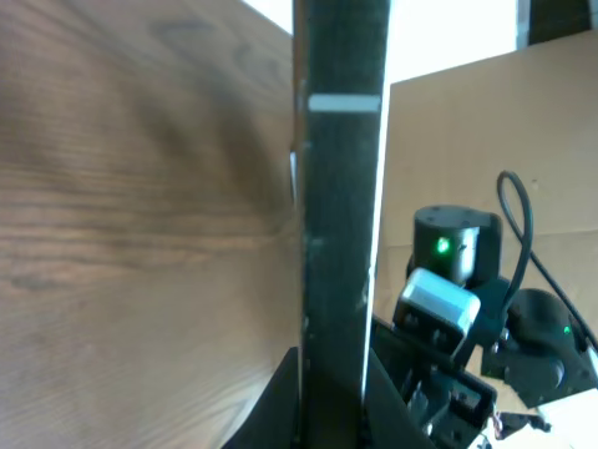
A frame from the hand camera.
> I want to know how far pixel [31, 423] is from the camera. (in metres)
0.299 metres, roughly.
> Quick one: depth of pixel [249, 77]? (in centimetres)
Maybe 57.6 centimetres.
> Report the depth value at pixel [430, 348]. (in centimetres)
24.3 centimetres or so.
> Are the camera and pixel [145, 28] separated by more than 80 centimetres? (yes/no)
No
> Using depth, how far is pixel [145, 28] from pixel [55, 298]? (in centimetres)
roughly 27.5 centimetres
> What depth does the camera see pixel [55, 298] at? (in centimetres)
Close to 31.9 centimetres.
